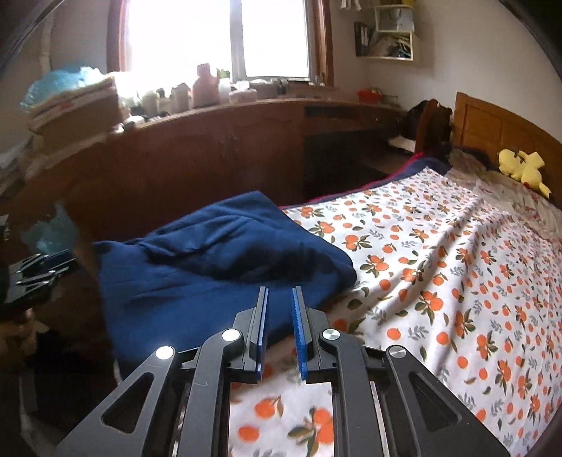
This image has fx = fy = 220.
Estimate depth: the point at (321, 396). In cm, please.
18.5
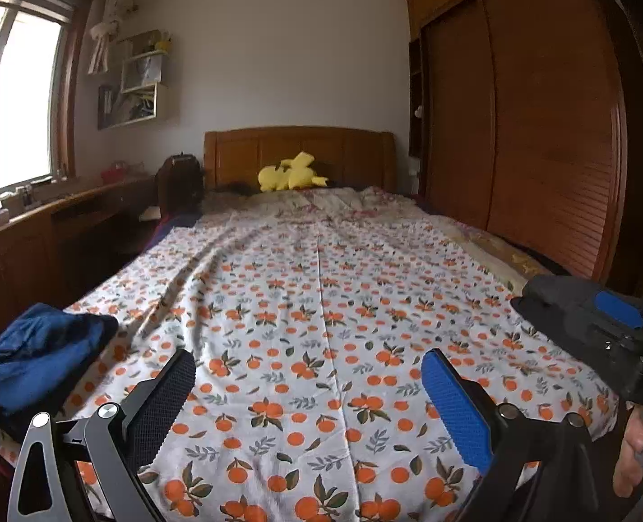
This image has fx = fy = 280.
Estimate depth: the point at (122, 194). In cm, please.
142.8
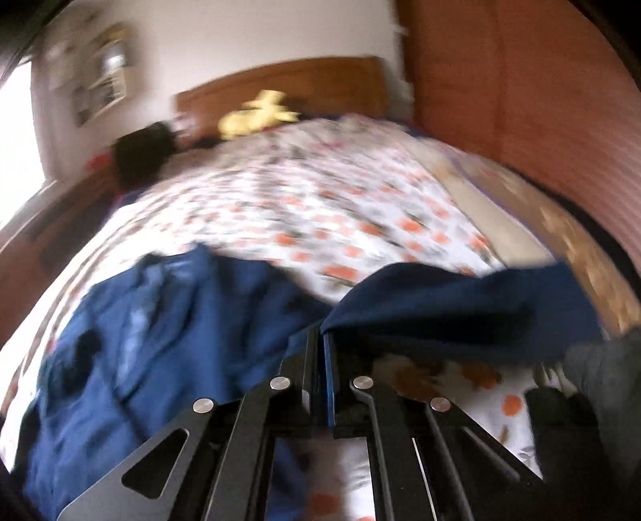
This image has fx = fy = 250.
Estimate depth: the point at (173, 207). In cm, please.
63.6
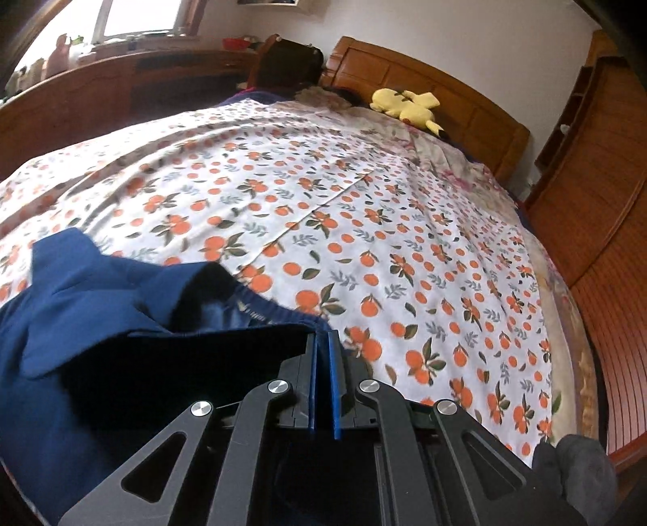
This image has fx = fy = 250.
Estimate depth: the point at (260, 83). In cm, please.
92.2
